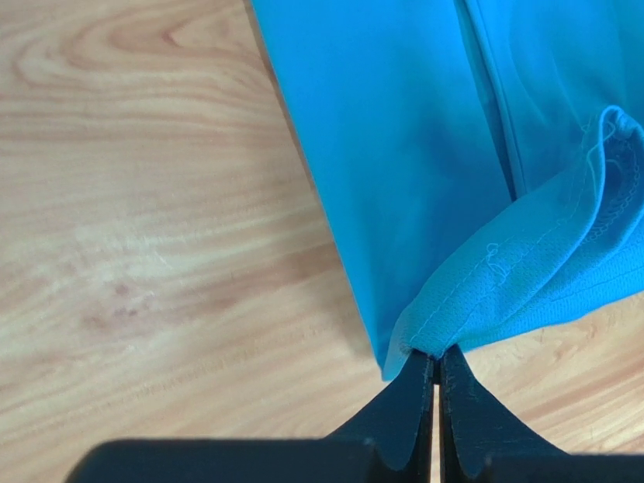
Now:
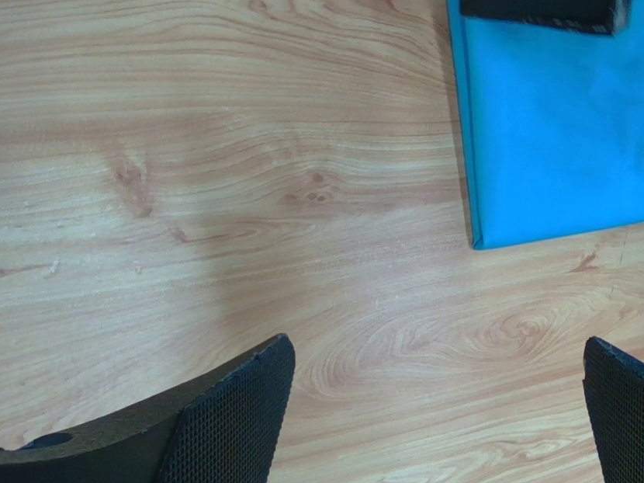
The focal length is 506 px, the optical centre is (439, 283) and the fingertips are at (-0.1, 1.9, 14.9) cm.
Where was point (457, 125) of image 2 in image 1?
[304, 182]
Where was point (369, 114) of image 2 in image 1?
[173, 196]
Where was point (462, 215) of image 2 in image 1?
[331, 290]
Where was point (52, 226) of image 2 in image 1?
out of view
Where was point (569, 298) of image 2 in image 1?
[489, 352]
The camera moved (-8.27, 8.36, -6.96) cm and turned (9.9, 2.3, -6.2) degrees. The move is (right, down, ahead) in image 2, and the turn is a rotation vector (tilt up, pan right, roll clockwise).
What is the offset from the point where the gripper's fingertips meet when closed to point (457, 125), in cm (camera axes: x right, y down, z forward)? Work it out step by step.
Match in image 1: (304, 182)
Lens distortion: small
Corrected for the turn = (304, 182) rotated by (-9.9, -2.3, 6.2) degrees = (292, 255)
Shift in x = 292 - 457 = -165 px
Pixels from centre = 292 - 439 = -147 px
Depth = (focal length * move right - pixels from centre * move ahead) / shift = (506 * (-8.27) - (-147) * (-6.96)) / (-165) = (-4184.62 - 1023.12) / (-165) = -5207.74 / (-165) = 31.6 cm
Right of the camera = (x - centre x) * depth / focal length = (457 - 439) * 31.6 / 506 = 1.1 cm
Down from the camera = (y - centre y) * depth / focal length = (125 - 283) * 31.6 / 506 = -9.9 cm
From the fingertips = (right, down, depth) - fingertips = (1.1, -9.9, 31.6) - (-0.1, 1.9, 14.9) = (1.2, -11.8, 16.7) cm
Would closing now pinch that exact spot? no
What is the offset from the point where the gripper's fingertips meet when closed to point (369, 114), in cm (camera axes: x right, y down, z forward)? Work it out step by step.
Match in image 1: (173, 196)
Lens distortion: small
Corrected for the turn = (173, 196) rotated by (-9.9, -2.3, 6.2) degrees = (158, 254)
Shift in x = 158 - 369 = -211 px
Pixels from centre = 158 - 439 = -281 px
Depth = (focal length * move right - pixels from centre * move ahead) / shift = (506 * (-8.27) - (-281) * (-6.96)) / (-211) = (-4184.62 - 1955.76) / (-211) = -6140.38 / (-211) = 29.1 cm
Right of the camera = (x - centre x) * depth / focal length = (369 - 439) * 29.1 / 506 = -4.0 cm
Down from the camera = (y - centre y) * depth / focal length = (114 - 283) * 29.1 / 506 = -9.7 cm
From the fingertips = (right, down, depth) - fingertips = (-4.0, -9.7, 29.1) - (-0.1, 1.9, 14.9) = (-3.9, -11.6, 14.2) cm
Would closing now pinch that exact spot? no
